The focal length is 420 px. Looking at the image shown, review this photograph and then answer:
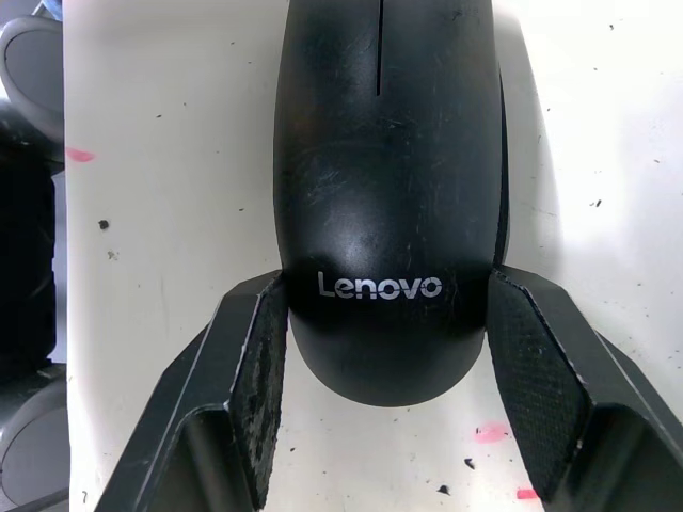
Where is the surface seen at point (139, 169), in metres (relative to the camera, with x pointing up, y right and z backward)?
(0.027, -0.064, -0.134)

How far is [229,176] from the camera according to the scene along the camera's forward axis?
0.429 feet

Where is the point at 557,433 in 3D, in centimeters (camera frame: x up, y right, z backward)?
(-2.7, 3.3, -6.3)

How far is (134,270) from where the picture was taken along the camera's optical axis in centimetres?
13.1

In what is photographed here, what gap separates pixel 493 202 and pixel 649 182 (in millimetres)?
62

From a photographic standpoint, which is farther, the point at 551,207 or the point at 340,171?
the point at 551,207

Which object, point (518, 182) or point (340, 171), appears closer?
point (340, 171)

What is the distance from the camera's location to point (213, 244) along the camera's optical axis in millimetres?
129

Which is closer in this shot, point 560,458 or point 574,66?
point 560,458

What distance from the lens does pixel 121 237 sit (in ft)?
0.434

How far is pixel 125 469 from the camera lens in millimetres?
51

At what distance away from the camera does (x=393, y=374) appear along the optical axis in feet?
0.288

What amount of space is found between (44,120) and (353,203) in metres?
0.265

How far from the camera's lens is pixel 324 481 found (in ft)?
0.395

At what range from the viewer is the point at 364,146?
0.284 ft

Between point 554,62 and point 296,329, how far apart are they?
0.110 meters

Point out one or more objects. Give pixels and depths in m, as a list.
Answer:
- mouse cover (390, 192): 0.084 m

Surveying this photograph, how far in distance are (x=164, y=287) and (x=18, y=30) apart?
23.5 cm
